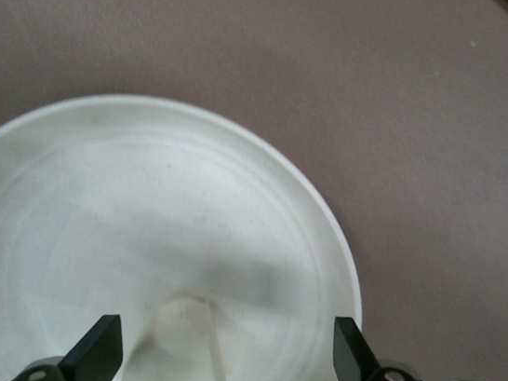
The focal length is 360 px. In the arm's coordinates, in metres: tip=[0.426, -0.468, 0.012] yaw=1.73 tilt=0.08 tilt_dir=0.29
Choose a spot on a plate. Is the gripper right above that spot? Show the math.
Plate: at (110, 204)
Spot straight below the gripper: (229, 321)
Gap right in the picture ~ -0.053 m
Gap up in the picture ~ 0.060 m
Picture right, in the arm's axes = (cos(yaw), sin(yaw)) = (cos(1.73), sin(1.73)) = (-0.159, 0.987)
Picture up, in the arm's axes = (-sin(yaw), cos(yaw)) = (-0.987, -0.159)
Move = gap right * picture right + gap up * picture up = -0.053 * (-0.159, 0.987) + 0.060 * (-0.987, -0.159) = (-0.051, -0.062) m
Target = tip + move = (0.426, -0.468) + (-0.051, -0.062) = (0.375, -0.530) m
Length of the move = sqrt((-0.051)**2 + (-0.062)**2) = 0.080 m
Lined up (within 0.02 m)? 0.080 >= 0.02, so no
